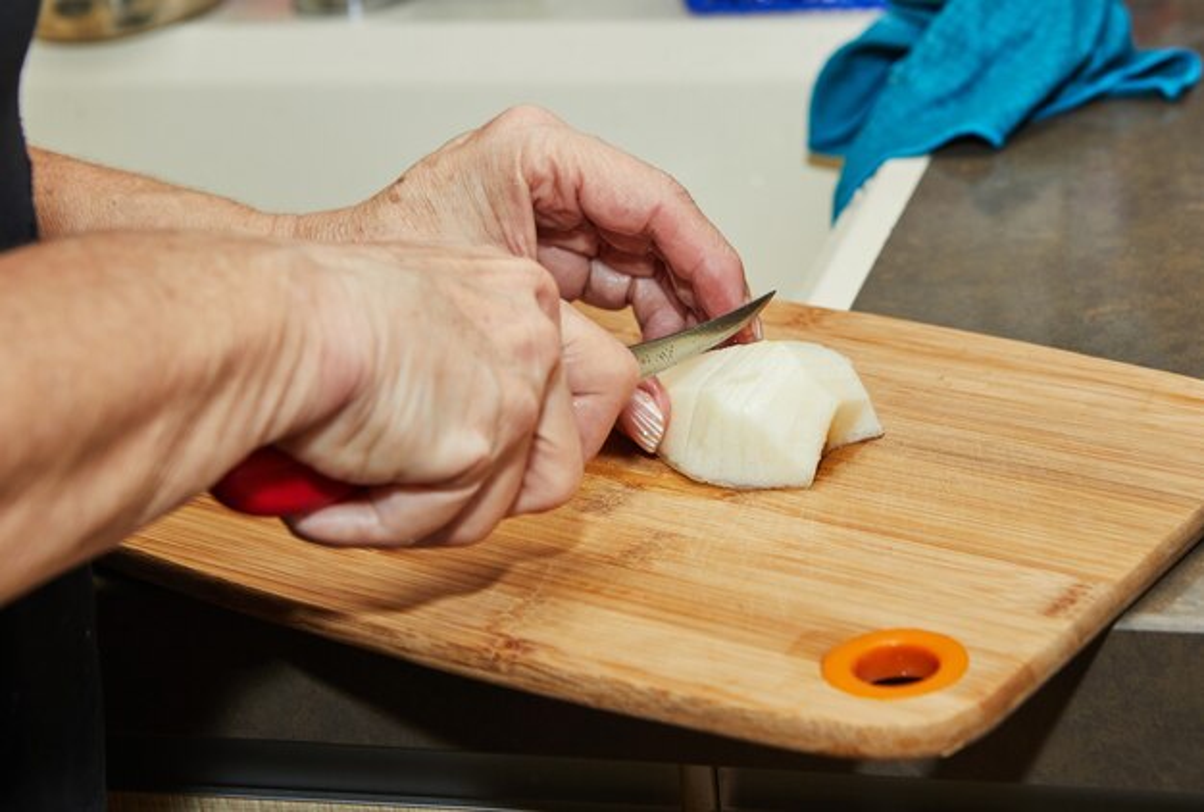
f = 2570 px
| true length of the orange plastic ring at (895, 664) | 0.05 m |
| bigger in real life the knife at (324, 491) or the white food piece at (764, 412) | the knife |
